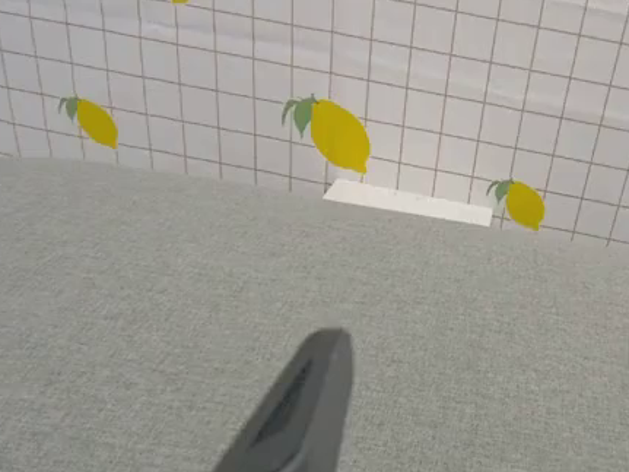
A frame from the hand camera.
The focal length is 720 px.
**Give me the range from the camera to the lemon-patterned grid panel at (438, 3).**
The lemon-patterned grid panel at (438, 3) lies at roughly 847 millimetres from the camera.

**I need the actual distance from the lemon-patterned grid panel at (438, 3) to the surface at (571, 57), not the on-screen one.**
The actual distance between the lemon-patterned grid panel at (438, 3) and the surface at (571, 57) is close to 168 millimetres.

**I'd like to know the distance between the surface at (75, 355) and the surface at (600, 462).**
As the crow flies, the surface at (75, 355) to the surface at (600, 462) is 207 millimetres.

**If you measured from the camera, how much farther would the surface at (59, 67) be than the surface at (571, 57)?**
Measured from the camera, the surface at (59, 67) sits behind the surface at (571, 57) by 217 millimetres.

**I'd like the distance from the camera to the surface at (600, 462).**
The distance between the lens and the surface at (600, 462) is 242 millimetres.

